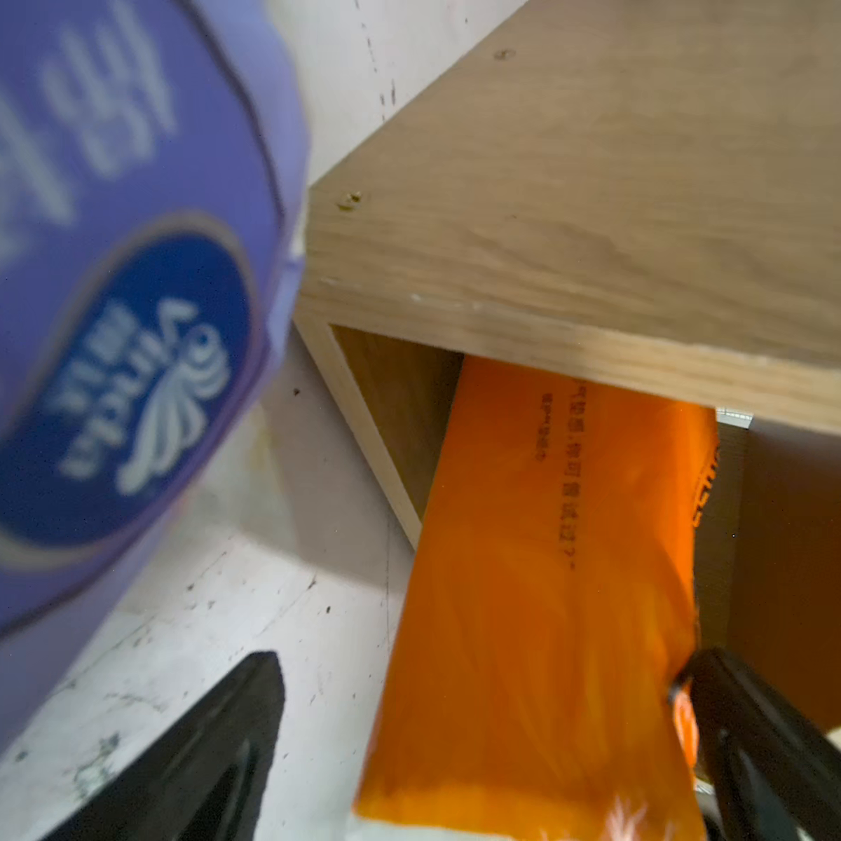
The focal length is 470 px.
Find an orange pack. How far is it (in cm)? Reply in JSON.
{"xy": [527, 743], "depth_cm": 8.5}
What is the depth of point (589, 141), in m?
0.115
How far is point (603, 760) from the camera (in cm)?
8.3
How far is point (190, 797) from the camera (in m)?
0.068
